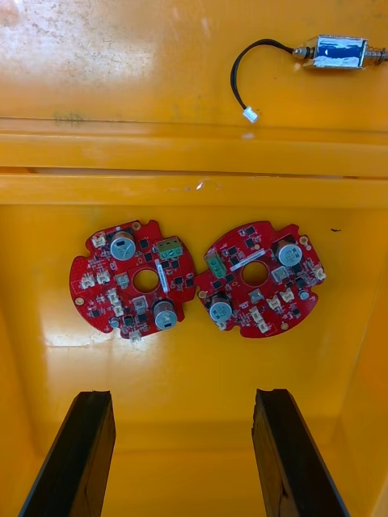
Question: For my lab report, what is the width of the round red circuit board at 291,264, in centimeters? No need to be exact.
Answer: 9 centimeters

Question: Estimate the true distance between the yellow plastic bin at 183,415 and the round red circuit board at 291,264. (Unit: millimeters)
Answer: 188 millimeters

